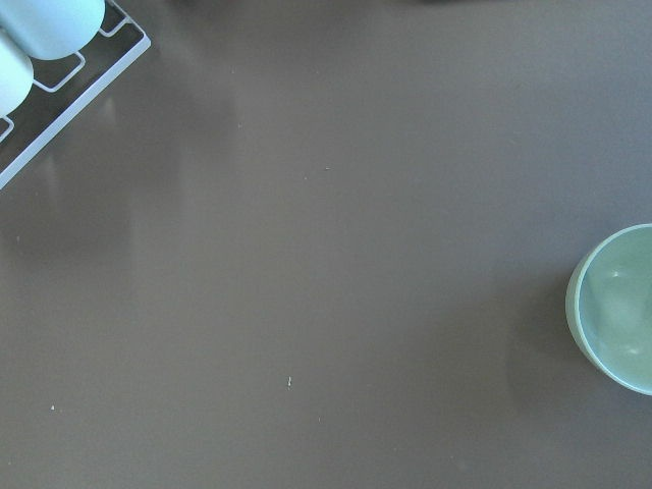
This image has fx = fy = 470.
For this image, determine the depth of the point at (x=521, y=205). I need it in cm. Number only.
43.5

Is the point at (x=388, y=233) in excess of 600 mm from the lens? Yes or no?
No

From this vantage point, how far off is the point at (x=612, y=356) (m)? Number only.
0.418

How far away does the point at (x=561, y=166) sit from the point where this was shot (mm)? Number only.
439

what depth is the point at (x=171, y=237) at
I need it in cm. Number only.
42.9

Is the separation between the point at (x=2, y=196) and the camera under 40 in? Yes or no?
Yes

